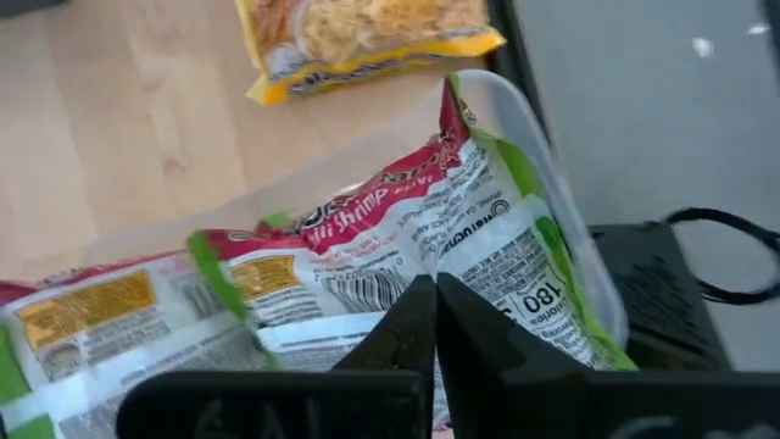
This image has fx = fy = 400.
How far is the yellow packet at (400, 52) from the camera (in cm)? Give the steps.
True size ≈ 12.9 cm
Edges: (249, 52), (486, 52)
Size in pixels = 486 - 249 = 237 px
Distance = focal length · true size / size in pixels = 400 · 12.9 / 237 = 21.8 cm
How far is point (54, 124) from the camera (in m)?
0.23
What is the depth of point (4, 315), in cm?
11.5
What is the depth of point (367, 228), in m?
0.12
